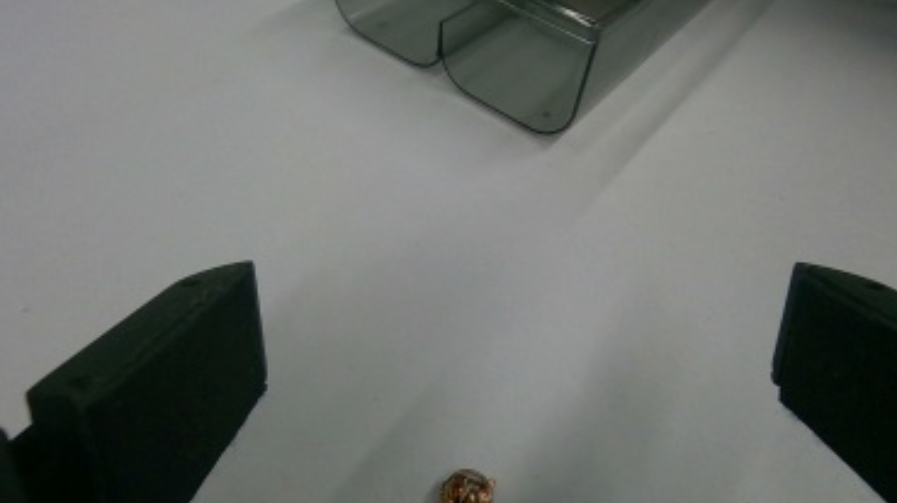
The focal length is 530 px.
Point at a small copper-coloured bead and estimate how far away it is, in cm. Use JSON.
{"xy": [467, 501], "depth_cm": 12.1}
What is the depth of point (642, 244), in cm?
17.8
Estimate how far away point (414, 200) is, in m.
0.181
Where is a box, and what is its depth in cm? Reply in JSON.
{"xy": [528, 44], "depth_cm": 19.3}
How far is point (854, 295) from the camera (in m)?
0.075
